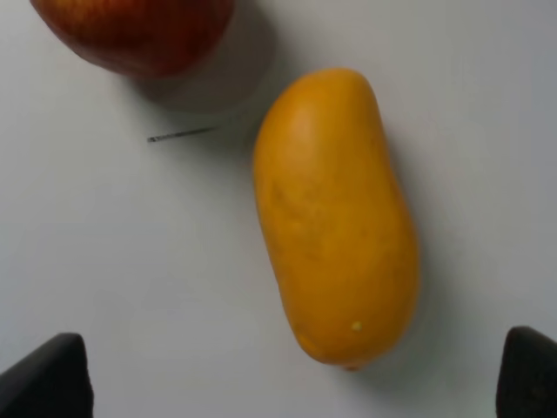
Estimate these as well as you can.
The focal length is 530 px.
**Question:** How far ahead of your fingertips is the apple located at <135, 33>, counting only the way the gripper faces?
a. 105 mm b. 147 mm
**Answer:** a

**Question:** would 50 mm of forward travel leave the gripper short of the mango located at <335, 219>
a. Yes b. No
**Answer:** a

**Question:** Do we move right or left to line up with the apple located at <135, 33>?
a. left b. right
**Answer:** a

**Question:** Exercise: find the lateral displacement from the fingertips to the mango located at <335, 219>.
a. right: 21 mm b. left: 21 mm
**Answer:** a

